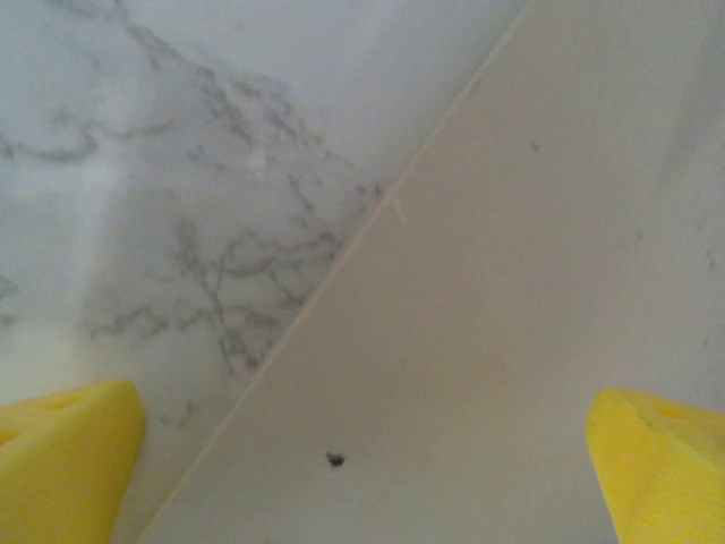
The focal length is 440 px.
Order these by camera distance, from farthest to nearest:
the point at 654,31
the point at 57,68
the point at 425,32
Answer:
the point at 654,31 > the point at 425,32 > the point at 57,68

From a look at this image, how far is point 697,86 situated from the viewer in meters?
0.133

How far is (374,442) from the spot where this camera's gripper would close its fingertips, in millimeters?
20

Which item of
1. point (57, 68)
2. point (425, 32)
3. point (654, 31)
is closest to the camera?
point (57, 68)

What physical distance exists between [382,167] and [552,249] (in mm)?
54

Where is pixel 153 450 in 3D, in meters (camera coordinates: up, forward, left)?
(-0.039, 0.095, 0.045)

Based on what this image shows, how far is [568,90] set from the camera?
0.119 meters

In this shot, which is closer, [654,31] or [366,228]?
[366,228]

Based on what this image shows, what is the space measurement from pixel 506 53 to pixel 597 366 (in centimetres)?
9.2

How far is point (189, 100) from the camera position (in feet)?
0.299

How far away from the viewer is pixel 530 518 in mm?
128

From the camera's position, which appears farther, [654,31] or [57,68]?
[654,31]

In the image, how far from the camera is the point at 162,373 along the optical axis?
0.094 meters

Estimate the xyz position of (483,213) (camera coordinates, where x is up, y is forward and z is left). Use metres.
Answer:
(0.015, 0.115, -0.032)

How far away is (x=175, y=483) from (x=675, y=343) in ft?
0.493

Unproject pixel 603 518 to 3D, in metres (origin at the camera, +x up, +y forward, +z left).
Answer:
(-0.078, 0.138, -0.076)

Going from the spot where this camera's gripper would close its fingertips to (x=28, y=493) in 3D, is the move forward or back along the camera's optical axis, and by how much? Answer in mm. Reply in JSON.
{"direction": "back", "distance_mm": 30}

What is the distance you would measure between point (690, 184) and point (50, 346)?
17.6 cm

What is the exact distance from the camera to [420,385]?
0.113 m

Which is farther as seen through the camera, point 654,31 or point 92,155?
point 654,31

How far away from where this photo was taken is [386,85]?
103mm

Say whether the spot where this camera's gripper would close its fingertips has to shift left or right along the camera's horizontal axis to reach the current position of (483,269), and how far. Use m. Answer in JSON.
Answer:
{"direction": "right", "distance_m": 0.031}

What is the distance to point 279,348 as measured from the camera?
0.332 feet

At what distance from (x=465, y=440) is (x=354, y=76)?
96 millimetres

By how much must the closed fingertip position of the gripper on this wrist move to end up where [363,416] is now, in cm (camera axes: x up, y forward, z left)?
(-0.6, 1.4, 0.0)

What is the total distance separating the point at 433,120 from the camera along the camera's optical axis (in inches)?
4.25

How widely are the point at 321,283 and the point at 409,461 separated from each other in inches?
2.03
